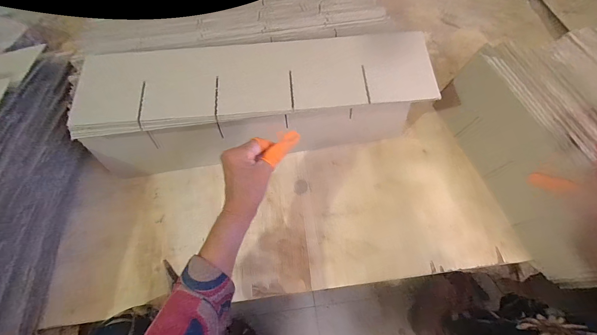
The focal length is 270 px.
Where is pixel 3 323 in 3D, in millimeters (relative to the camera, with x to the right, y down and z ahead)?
(-411, 218, 373)

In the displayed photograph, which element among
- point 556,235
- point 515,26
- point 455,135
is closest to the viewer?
point 556,235

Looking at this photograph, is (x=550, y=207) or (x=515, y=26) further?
(x=515, y=26)

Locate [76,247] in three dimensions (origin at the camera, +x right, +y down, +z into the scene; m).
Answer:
(-0.397, 0.144, 0.478)

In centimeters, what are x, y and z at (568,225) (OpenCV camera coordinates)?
(38.4, 8.3, 38.0)

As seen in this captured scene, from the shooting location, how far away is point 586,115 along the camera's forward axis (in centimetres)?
38.6

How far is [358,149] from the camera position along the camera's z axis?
525 millimetres

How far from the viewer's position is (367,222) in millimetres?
472

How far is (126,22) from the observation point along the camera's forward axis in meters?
0.515

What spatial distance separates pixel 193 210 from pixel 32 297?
0.263 metres

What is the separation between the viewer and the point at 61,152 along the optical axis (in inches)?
18.28

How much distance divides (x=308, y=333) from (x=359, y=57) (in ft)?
2.214

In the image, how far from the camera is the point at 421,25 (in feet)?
2.113

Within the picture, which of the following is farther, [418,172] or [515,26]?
[515,26]

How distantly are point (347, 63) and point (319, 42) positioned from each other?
61 mm

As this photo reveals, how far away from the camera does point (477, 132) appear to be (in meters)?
0.476

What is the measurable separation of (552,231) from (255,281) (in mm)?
460

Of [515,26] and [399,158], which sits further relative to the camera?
[515,26]

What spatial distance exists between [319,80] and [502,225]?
39.5cm

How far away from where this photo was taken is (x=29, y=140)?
0.420 meters

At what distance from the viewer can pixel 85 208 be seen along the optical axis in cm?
49.3

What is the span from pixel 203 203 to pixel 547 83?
1.931 ft

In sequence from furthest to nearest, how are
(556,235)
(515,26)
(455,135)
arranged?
(515,26), (455,135), (556,235)
